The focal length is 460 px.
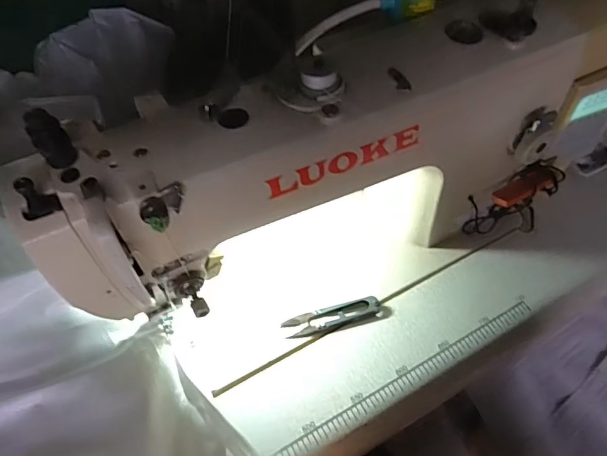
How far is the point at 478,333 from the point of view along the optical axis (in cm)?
44.8

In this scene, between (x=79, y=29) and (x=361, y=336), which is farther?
(x=79, y=29)

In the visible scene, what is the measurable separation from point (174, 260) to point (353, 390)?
20.9 centimetres

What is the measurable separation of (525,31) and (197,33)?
1.86 meters

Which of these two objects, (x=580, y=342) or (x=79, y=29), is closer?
(x=580, y=342)

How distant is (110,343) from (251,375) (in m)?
0.14

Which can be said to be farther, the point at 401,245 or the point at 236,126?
the point at 401,245

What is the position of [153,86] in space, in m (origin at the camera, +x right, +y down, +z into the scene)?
(-0.550, -0.518, 1.766)

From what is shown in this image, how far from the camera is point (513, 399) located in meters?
0.66

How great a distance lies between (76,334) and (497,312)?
420mm

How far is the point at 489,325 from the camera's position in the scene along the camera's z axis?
45.3cm

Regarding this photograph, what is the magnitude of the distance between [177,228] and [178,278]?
0.06 meters

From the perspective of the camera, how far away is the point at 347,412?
1.339 ft

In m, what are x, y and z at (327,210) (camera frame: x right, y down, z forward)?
(0.031, -0.020, 0.565)

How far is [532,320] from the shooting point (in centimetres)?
46.4

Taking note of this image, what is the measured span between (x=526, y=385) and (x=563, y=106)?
424 millimetres

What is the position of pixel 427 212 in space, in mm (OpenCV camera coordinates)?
(128, -16, 467)

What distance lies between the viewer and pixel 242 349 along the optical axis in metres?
0.45

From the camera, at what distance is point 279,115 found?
1.050 feet

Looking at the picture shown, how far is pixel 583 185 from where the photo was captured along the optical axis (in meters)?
0.56

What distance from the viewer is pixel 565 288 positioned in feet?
1.55

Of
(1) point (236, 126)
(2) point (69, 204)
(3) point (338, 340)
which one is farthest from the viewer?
(3) point (338, 340)

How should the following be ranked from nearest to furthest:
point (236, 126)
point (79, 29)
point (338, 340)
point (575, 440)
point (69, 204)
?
point (69, 204)
point (236, 126)
point (338, 340)
point (575, 440)
point (79, 29)
